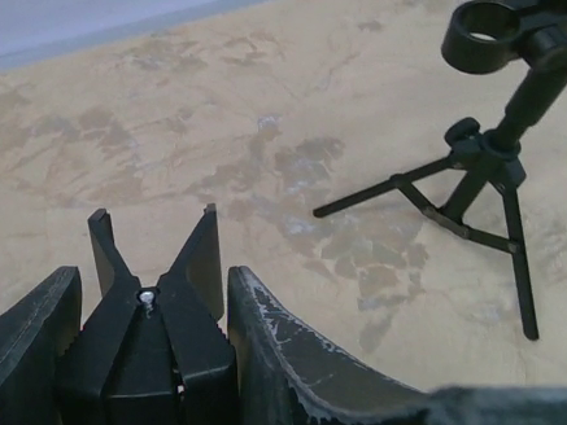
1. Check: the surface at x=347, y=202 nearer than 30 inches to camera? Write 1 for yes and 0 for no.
1
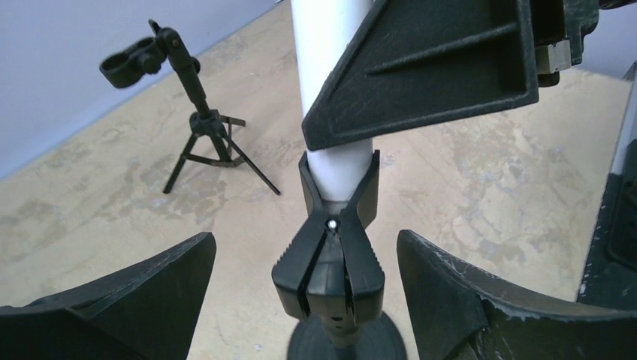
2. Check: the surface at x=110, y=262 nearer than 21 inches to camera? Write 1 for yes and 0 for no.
1
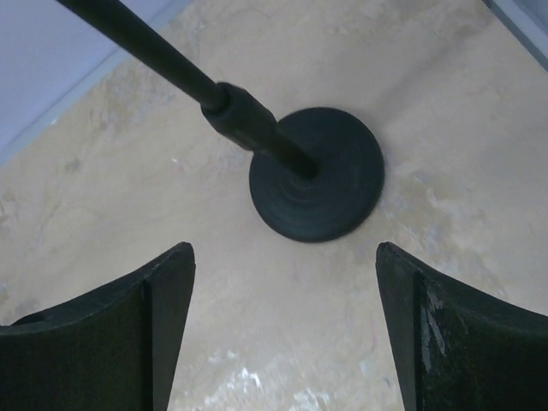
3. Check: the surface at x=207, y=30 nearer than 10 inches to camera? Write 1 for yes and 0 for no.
0
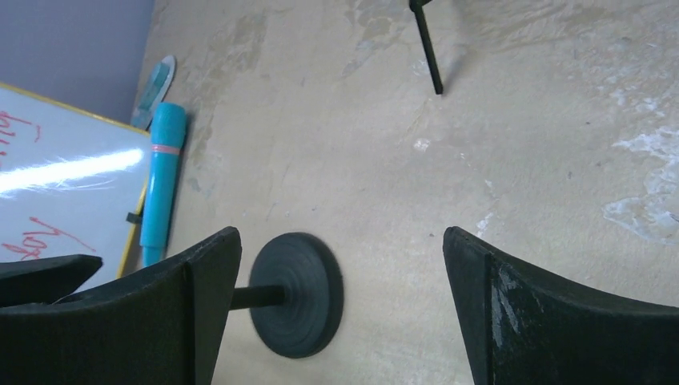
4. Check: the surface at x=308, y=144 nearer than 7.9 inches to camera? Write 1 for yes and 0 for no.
0
